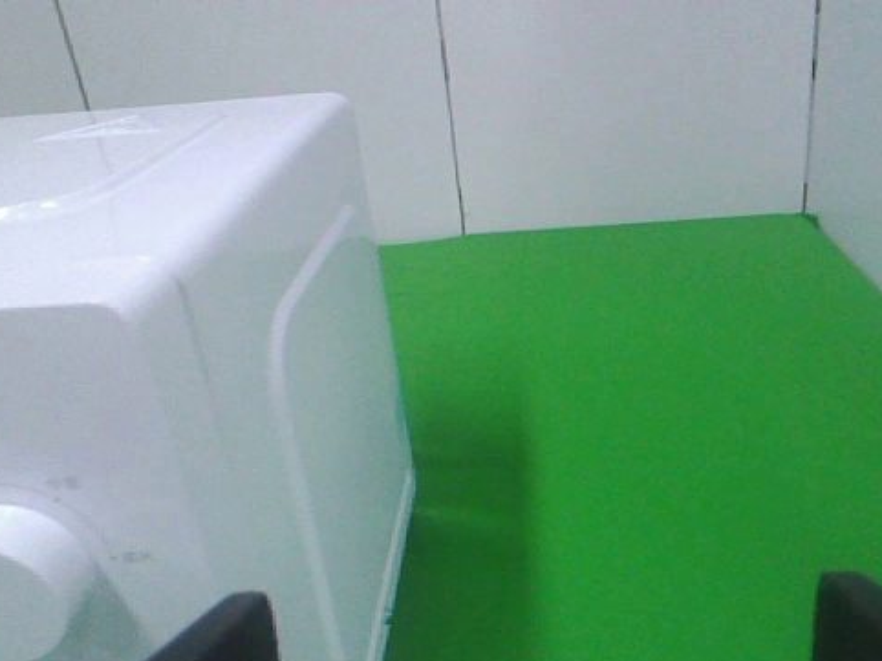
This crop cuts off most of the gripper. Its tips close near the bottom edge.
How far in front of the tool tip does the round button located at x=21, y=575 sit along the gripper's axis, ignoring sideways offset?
The along-axis distance from the fingertips to the round button located at x=21, y=575 works out to 8.9 centimeters.
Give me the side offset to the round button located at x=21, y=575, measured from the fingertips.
The left/right gap between the gripper fingers and the round button located at x=21, y=575 measures 11.7 centimeters to the left.
